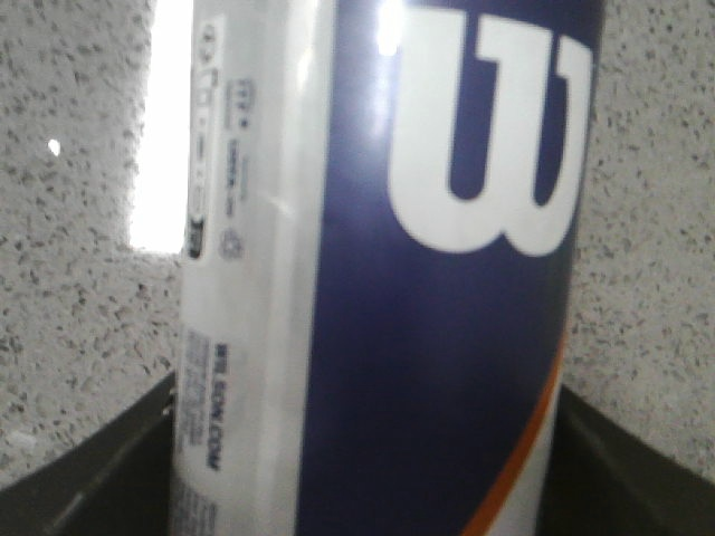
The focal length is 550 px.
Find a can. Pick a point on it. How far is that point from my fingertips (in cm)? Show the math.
Where the fingertips would meet: pixel (368, 406), depth ≈ 11.7 cm
Can: pixel (388, 147), depth ≈ 6.7 cm
Ahead = object depth - fingertip depth = 6.7 - 11.7 = -5.0 cm
Right of the fingertips ≈ 0.1 cm
Down from the fingertips ≈ -4.5 cm
Total distance = √(ahead² + right² + down²) = √((-5.0)² + 0.1² + (-4.5)²) = 6.7 cm
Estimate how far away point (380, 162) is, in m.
0.068
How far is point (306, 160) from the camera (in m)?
0.068
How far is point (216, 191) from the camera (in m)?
0.073
